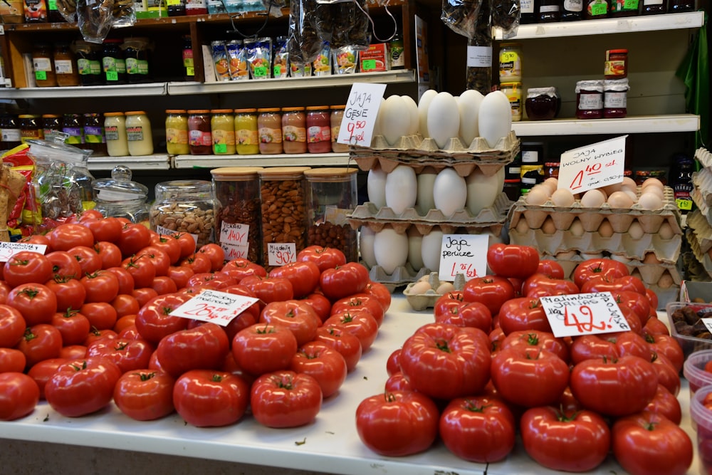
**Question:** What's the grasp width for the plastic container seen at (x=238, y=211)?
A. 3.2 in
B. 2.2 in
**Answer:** A. 3.2 in

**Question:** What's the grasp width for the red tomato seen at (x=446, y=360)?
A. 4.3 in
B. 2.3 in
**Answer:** A. 4.3 in

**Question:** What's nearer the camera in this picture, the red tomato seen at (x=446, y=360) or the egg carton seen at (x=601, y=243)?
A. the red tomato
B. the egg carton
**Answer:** A. the red tomato

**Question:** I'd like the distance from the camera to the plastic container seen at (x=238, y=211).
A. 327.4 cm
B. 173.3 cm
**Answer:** B. 173.3 cm

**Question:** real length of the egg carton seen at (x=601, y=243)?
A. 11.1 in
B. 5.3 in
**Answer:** A. 11.1 in

